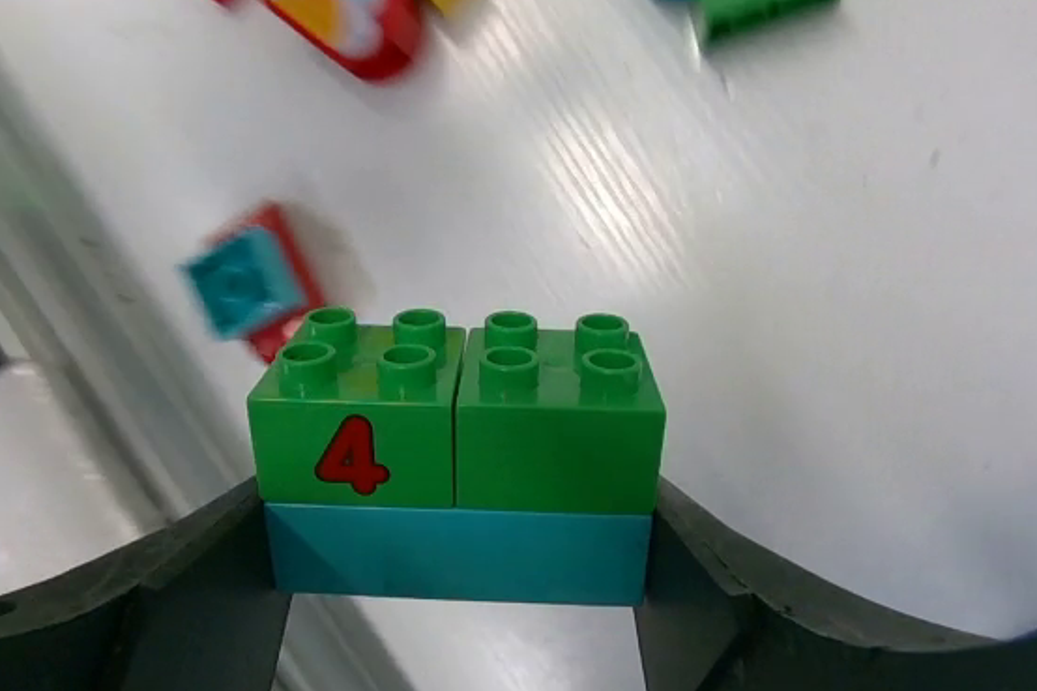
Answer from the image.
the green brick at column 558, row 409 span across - 3 cm
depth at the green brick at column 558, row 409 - 11 cm
